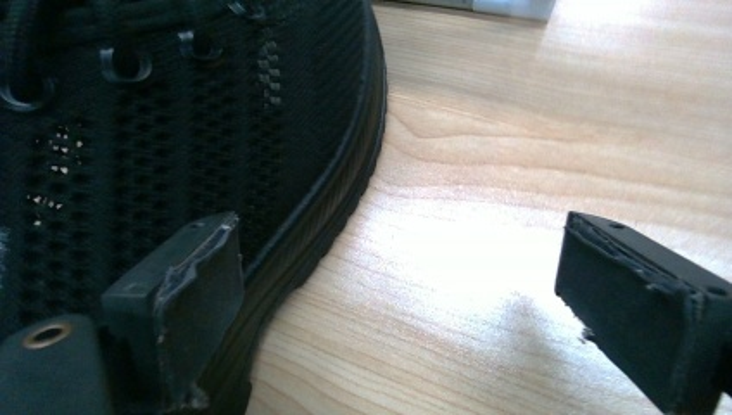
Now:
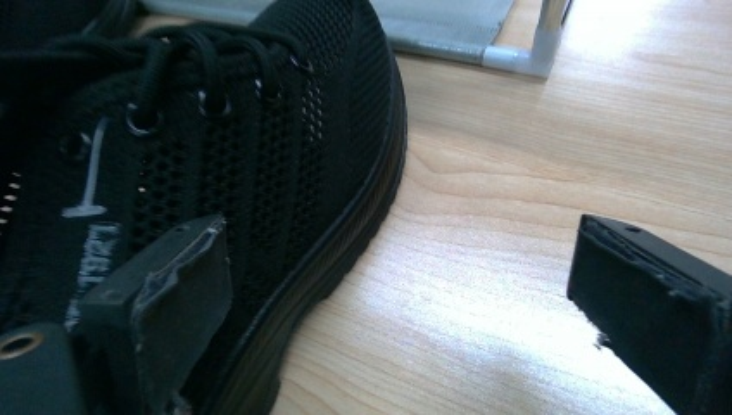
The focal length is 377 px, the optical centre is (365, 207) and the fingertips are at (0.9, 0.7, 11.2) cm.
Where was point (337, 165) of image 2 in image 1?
[301, 135]
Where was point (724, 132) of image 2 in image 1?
out of view
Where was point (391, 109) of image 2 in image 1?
[366, 65]
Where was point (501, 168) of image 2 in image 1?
[495, 129]
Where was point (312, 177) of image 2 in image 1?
[269, 153]
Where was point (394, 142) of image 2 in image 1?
[371, 105]
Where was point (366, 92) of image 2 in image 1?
[334, 45]
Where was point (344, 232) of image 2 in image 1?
[314, 213]
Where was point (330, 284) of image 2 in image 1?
[303, 271]
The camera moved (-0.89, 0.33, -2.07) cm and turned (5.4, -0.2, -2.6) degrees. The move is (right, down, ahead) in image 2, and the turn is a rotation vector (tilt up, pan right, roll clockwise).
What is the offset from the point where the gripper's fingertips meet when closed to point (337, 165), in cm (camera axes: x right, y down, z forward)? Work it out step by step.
In image 1: (301, 135)
Lens distortion: small
Corrected for the turn = (301, 135) rotated by (-5.4, 0.2, 2.6) degrees = (306, 169)
Disparity in x = 306 - 337 = -31 px
Pixels from centre = 306 - 365 = -59 px
Depth = (focal length * move right - pixels from centre * move ahead) / disparity = (377 * (-0.89) - (-59) * (-2.07)) / (-31) = (-335.53 - 122.13) / (-31) = -457.66 / (-31) = 14.8 cm
Right of the camera = (x - centre x) * depth / focal length = (337 - 365) * 14.8 / 377 = -1.1 cm
Down from the camera = (y - centre y) * depth / focal length = (165 - 207) * 14.8 / 377 = -1.6 cm
From the fingertips = (right, down, depth) - fingertips = (-1.1, -1.6, 14.8) - (0.9, 0.7, 11.2) = (-2.0, -2.3, 3.6) cm
Between the fingers? no
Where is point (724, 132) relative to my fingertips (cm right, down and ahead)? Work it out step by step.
In image 1: out of view, so can't triangulate
Depth by eye: about 16.6 cm
Right of the camera: about 16.0 cm
Down from the camera: about -3.3 cm
From the fingertips = (right, down, depth) - fingertips = (16.0, -3.3, 16.6) - (0.9, 0.7, 11.2) = (15.1, -4.0, 5.4) cm
Between the fingers? no
